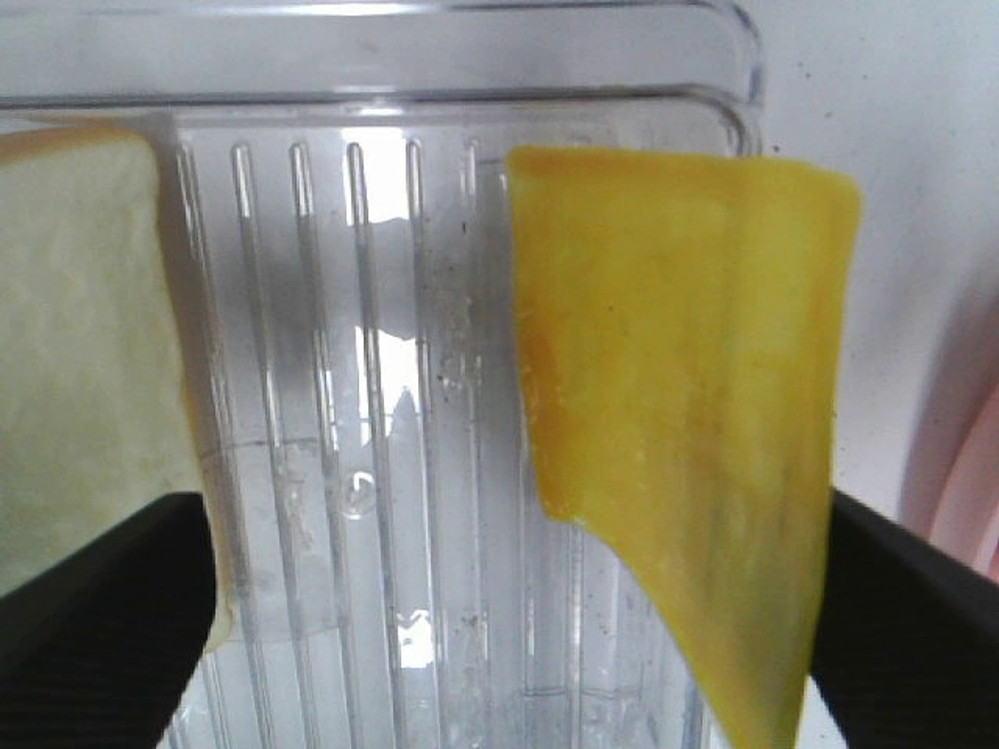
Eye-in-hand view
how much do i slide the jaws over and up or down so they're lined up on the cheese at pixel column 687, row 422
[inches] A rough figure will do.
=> 1 inch right / 1 inch up
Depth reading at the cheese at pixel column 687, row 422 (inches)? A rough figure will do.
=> 4 inches
